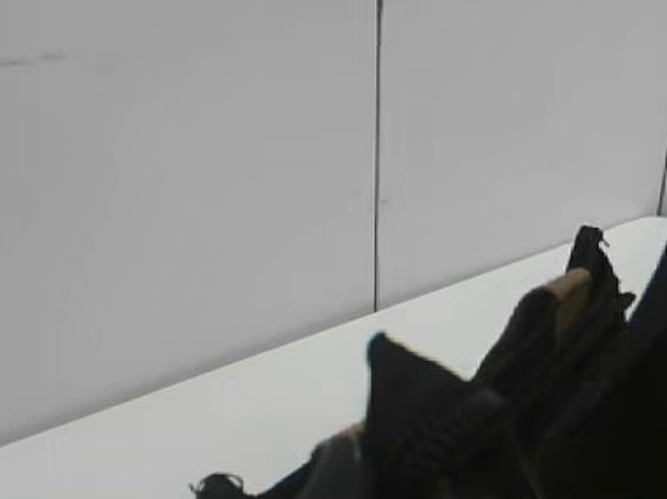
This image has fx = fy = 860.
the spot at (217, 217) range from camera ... 0.592 m.
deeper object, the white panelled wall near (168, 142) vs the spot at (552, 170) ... The spot at (552, 170).
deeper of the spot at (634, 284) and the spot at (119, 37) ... The spot at (634, 284).
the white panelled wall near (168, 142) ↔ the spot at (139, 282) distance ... 0.094 m.
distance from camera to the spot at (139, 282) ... 0.573 m.
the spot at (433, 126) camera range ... 0.681 m.
